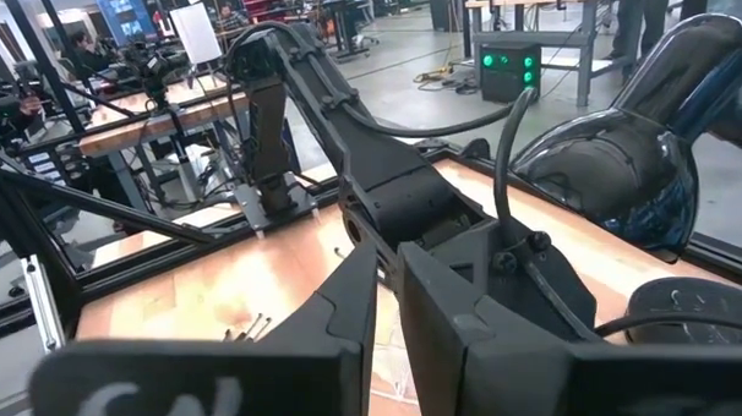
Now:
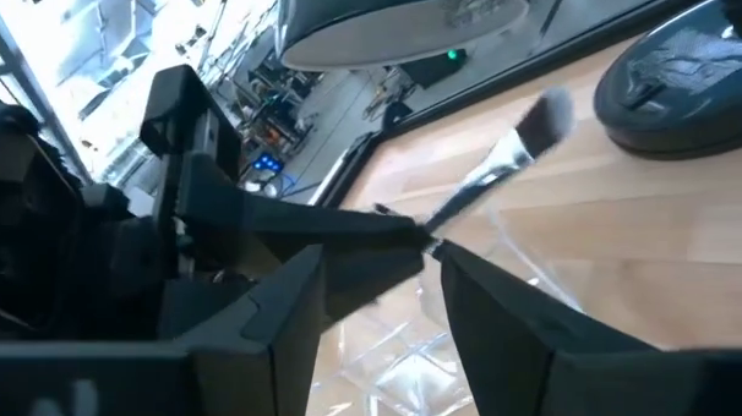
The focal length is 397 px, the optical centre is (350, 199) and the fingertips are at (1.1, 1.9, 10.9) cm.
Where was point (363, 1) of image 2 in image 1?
[592, 197]
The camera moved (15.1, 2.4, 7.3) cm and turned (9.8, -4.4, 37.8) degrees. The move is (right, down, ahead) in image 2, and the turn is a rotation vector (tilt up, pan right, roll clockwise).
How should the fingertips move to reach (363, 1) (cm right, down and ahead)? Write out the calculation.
Same point in image 1: (592, 197)
Lens distortion: small
Corrected for the turn = (592, 197) rotated by (-9.8, 4.4, -37.8) degrees = (596, 99)
Parallax in x = 596 - 363 = 233 px
Pixels from centre = 596 - 350 = 246 px
Depth = (focal length · move right - pixels from centre · move ahead) / parallax = (397 · 15.1 - 246 · 7.3) / 233 = (5994.7 - 1795.8) / 233 = 4198.9 / 233 = 18.0 cm
Right of the camera = (x - centre x) · depth / focal length = (363 - 350) · 18.0 / 397 = 0.6 cm
Down from the camera = (y - centre y) · depth / focal length = (1 - 199) · 18.0 / 397 = -9.0 cm
Offset = (right, down, depth) - fingertips = (0.6, -9.0, 18.0) - (1.1, 1.9, 10.9) = (-0.5, -10.9, 7.1) cm
Between the fingers? no
